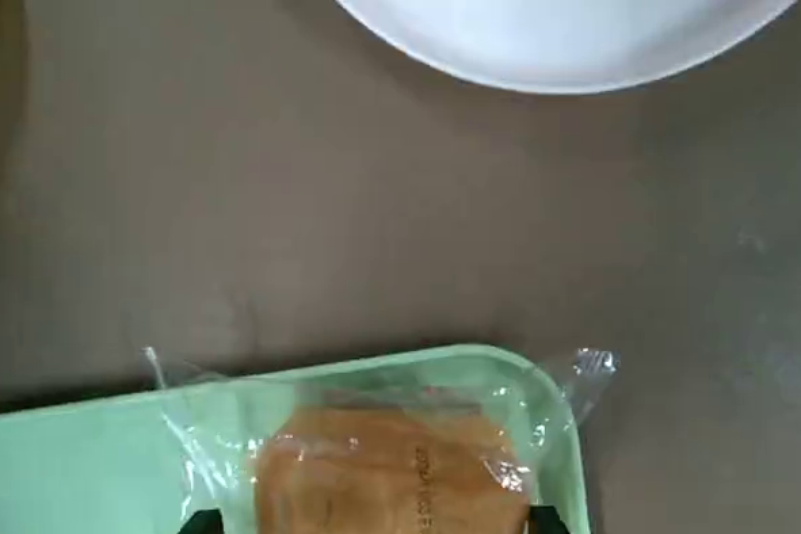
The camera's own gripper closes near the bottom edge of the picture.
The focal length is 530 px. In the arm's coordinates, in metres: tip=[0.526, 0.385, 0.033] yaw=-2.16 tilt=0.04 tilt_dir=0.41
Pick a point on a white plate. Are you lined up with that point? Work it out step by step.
White plate: at (530, 46)
Spot straight below the gripper: (380, 511)
Gap right in the picture ≈ 0.046 m
Gap up in the picture ≈ 0.139 m
Picture right, in the arm's axes = (cos(yaw), sin(yaw)) = (cos(-2.16), sin(-2.16)) = (-0.556, -0.831)
Picture up, in the arm's axes = (-sin(yaw), cos(yaw)) = (0.831, -0.556)
Move = gap right × picture right + gap up × picture up = 0.046 × (-0.556, -0.831) + 0.139 × (0.831, -0.556) = (0.090, -0.116) m
Target = tip + move = (0.526, 0.385) + (0.090, -0.116) = (0.616, 0.269) m
Length of the move = √(0.090² + (-0.116)²) = 0.147 m
Lined up (within 0.02 m)? 0.147 ≥ 0.02, so no
